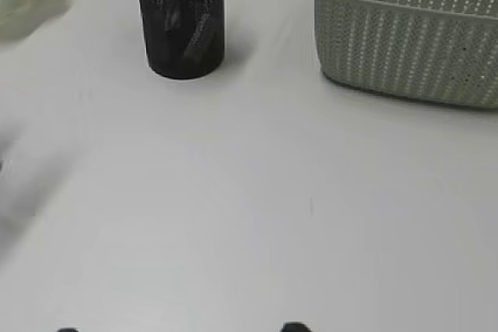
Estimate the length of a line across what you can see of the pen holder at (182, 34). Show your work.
True span ≈ 7.1 cm
Opposite edges: (144, 36), (223, 36)
Span in the image = 223 − 144 = 79 px
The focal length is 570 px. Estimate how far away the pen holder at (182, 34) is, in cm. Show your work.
Distance from the camera = focal length × true span / span in the image = 570 × 7.1 / 79 = 51.2 cm
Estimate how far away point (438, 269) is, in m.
0.383
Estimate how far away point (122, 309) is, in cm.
38.5
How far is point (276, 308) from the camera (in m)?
0.375
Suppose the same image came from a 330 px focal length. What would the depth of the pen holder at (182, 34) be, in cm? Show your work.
Distance from the camera = focal length × true span / span in the image = 330 × 7.1 / 79 = 29.7 cm
